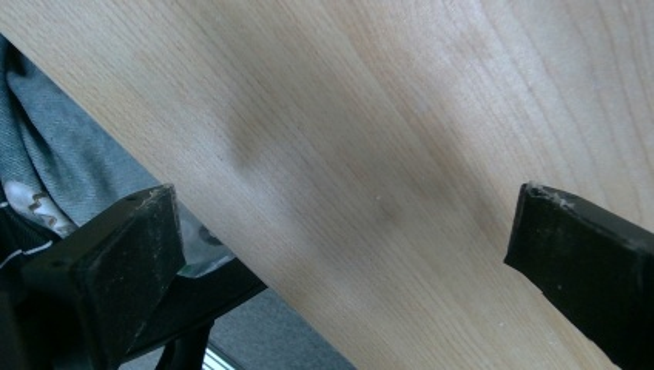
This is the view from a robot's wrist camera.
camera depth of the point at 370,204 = 4.7 in
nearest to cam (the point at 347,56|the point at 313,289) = the point at 347,56
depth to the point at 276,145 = 4.4 in
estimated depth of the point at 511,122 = 4.2 in
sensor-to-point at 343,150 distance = 4.4 in
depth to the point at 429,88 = 4.1 in
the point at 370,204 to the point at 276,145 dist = 1.5 in
